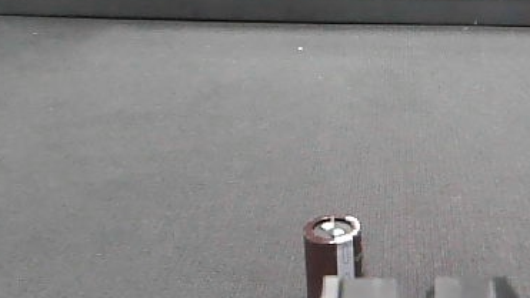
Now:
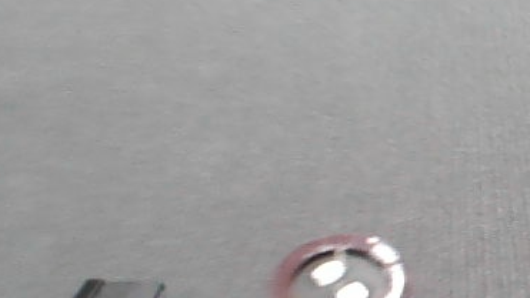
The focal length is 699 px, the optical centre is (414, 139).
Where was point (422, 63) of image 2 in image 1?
[366, 158]
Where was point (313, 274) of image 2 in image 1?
[321, 226]
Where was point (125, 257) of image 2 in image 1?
[218, 247]
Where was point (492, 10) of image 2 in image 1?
[409, 129]
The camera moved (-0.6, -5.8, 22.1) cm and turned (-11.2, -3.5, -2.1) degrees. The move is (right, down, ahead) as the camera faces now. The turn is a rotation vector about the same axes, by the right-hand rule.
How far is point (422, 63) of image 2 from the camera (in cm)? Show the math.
In image 1: (366, 158)
Lens distortion: small
Corrected for the turn = (366, 158) rotated by (11.2, 3.5, 2.1) degrees = (410, 19)
Shift in y = 19 - 63 = -44 px
Pixels from centre = 19 - 139 = -120 px
Depth = (focal length * move down - pixels from centre * move ahead) / shift = (699 * (-5.8) - (-120) * 22.1) / (-44) = (-4054.2 - (-2652)) / (-44) = -1402.2 / (-44) = 31.9 cm
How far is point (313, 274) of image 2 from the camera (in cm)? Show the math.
In image 1: (321, 226)
Lens distortion: small
Corrected for the turn = (321, 226) rotated by (11.2, 3.5, 2.1) degrees = (364, 86)
Shift in y = 86 - 274 = -188 px
Pixels from centre = 86 - 139 = -53 px
Depth = (focal length * move down - pixels from centre * move ahead) / shift = (699 * (-5.8) - (-53) * 22.1) / (-188) = (-4054.2 - (-1171.3)) / (-188) = -2882.9 / (-188) = 15.3 cm
